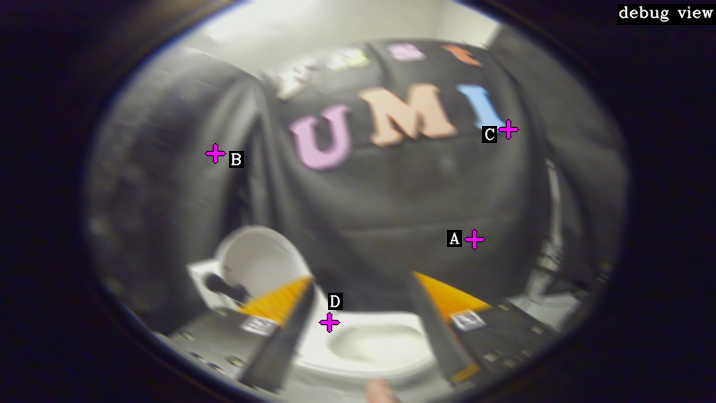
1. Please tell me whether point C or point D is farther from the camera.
point C
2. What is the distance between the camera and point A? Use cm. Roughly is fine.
approximately 65 centimeters
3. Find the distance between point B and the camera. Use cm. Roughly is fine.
approximately 63 centimeters
